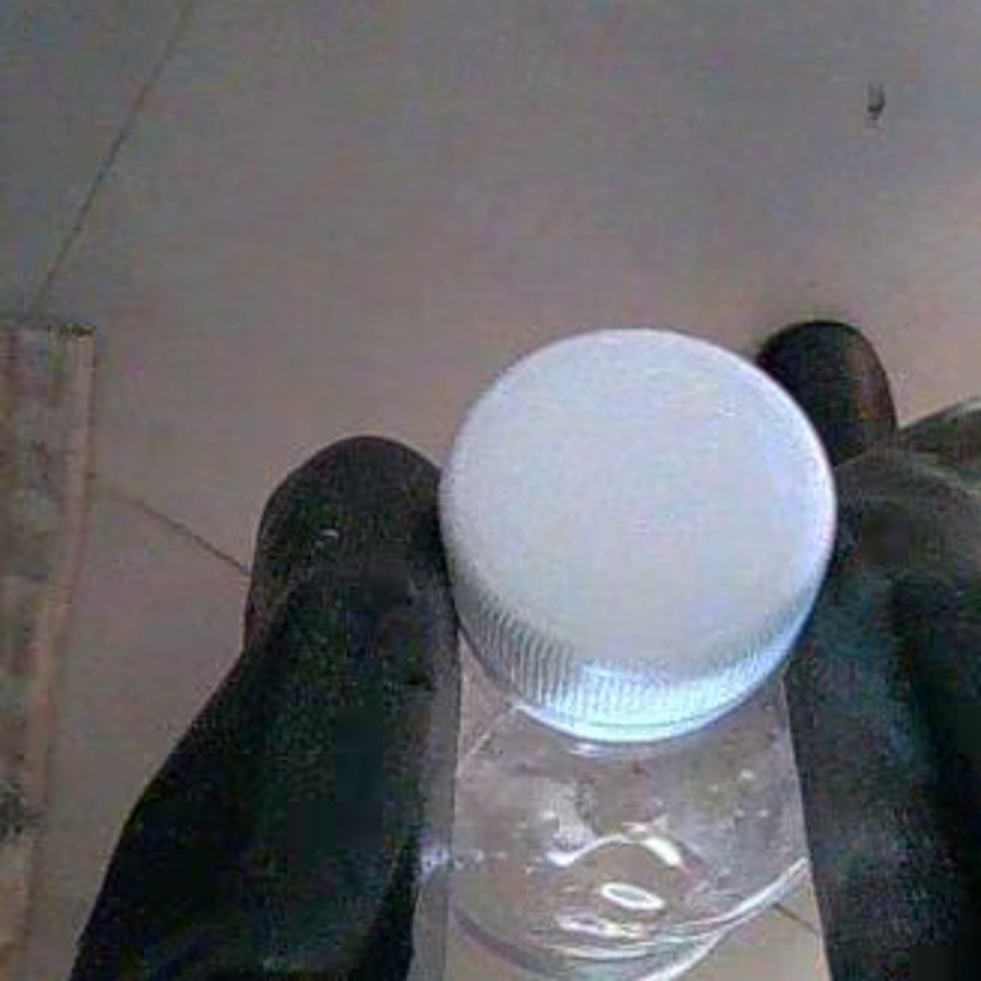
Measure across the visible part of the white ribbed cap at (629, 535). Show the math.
Physical size: about 2.7 cm
Opposite edges: (444, 535), (832, 535)
Size in the image = 832 - 444 = 388 px
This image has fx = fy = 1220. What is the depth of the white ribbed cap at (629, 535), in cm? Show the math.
Depth = focal length * physical size / size in the image = 1220 * 2.7 / 388 = 8.5 cm
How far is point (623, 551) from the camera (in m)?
0.082
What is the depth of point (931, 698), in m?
0.072
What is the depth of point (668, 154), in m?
0.633
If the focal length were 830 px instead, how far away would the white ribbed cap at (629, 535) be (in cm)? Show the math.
Depth = focal length * physical size / size in the image = 830 * 2.7 / 388 = 5.8 cm
